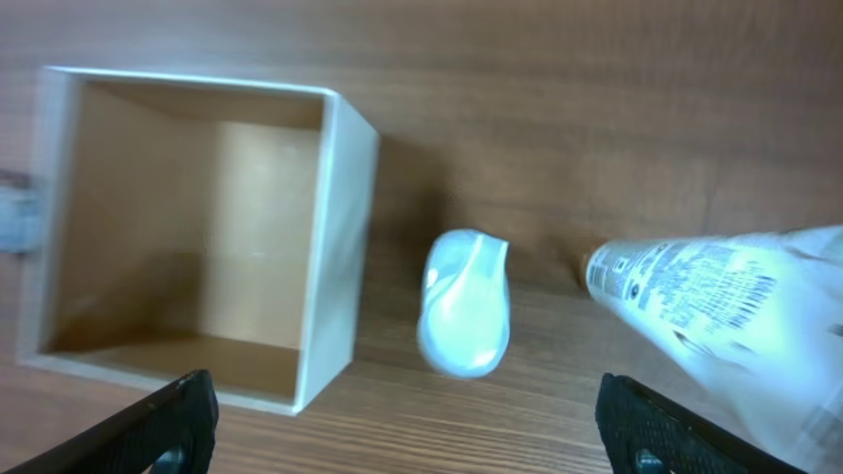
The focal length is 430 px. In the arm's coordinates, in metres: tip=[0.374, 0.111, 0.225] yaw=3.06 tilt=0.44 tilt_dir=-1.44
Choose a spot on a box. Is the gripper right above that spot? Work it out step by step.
Box: pixel (194, 270)
Going straight down, the gripper lands at: (437, 326)
Gap right in the image ~ -0.212 m
Gap up in the image ~ 0.007 m
Image right, in the arm's axes = (cos(yaw), sin(yaw)) = (cos(3.06), sin(3.06)) = (-0.997, 0.082)
Image up, in the arm's axes = (-sin(yaw), cos(yaw)) = (-0.082, -0.997)
Move = gap right * image right + gap up * image up = -0.212 * (-0.997, 0.082) + 0.007 * (-0.082, -0.997) = (0.211, -0.024) m
Goal = tip + move = (0.374, 0.111) + (0.211, -0.024) = (0.585, 0.087) m
Distance to move = sqrt(0.211**2 + (-0.024)**2) = 0.212 m
Lined up (within 0.02 m)? 0.212 >= 0.02, so no
